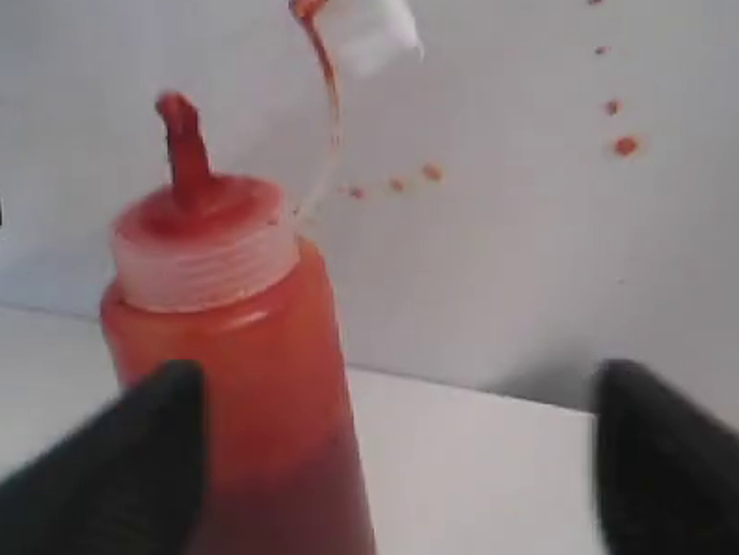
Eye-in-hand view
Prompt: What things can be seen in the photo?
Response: Squeeze bottle, attached cap, red spots, pale wall, white surface, dark gripper fingers

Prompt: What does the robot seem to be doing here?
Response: Probably reaching for a squeeze bottle

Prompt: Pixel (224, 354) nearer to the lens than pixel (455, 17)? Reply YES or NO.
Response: YES

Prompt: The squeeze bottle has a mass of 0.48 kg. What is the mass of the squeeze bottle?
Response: The squeeze bottle has a mass of 0.48 kg.

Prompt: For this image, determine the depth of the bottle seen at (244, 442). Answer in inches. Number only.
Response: 10.9

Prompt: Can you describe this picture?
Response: A squeeze bottle of red sauce with its nozzle cap flipped open stands on a white surface, in front of a pale wall with red spots on it, with dark blurry gripper fingers at the lower edges.

